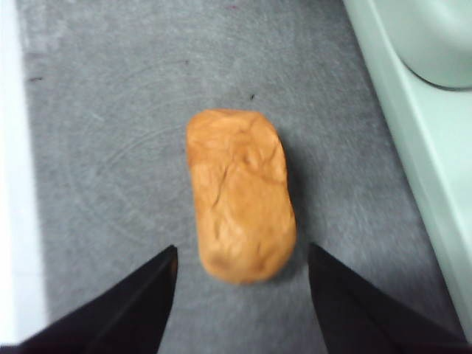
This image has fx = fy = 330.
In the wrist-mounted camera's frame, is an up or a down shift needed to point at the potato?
Move up in the image.
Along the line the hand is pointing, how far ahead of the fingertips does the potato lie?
3.4 cm ahead.
